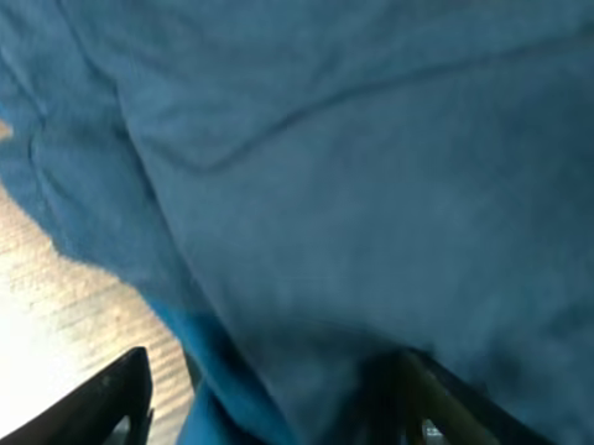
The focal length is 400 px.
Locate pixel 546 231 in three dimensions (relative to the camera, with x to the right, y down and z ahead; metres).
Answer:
(0.055, 0.002, 0.090)

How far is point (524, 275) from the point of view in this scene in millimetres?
89

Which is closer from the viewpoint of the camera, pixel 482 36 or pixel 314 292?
pixel 314 292

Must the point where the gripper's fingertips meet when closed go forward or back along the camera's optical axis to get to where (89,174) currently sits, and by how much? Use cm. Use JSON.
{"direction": "forward", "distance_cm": 1.9}

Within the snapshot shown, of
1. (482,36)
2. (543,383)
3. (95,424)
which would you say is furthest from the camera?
(482,36)

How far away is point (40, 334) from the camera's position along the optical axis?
0.468 ft

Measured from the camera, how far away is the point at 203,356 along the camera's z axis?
11.3cm

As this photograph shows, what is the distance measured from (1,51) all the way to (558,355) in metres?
0.17

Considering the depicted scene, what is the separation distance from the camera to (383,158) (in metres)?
0.10

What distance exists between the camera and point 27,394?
0.14 meters

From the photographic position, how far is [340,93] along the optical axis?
4.30 inches

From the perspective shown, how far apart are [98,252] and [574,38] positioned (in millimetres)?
144

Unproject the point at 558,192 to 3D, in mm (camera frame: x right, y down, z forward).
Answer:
(58, -7, 91)

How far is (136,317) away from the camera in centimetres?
14.6

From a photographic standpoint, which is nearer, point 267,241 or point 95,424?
point 95,424

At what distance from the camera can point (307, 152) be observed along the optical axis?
0.325ft

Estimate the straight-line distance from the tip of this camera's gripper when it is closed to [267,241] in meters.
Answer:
0.03

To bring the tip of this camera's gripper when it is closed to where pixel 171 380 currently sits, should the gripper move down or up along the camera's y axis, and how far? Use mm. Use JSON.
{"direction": "down", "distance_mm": 23}

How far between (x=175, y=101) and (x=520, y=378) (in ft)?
0.36

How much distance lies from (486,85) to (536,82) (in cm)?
1.2

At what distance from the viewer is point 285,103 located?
11.1 cm

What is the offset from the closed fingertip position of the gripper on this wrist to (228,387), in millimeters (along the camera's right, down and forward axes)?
(-15, 10, 14)

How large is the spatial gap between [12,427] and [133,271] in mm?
82

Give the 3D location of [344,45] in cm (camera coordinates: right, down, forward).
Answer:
(1.4, -5.2, 11.8)

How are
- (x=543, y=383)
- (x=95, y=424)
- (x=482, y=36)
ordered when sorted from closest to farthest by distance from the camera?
1. (x=95, y=424)
2. (x=543, y=383)
3. (x=482, y=36)

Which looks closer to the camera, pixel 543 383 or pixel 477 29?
pixel 543 383

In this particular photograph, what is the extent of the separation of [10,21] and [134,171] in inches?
2.30
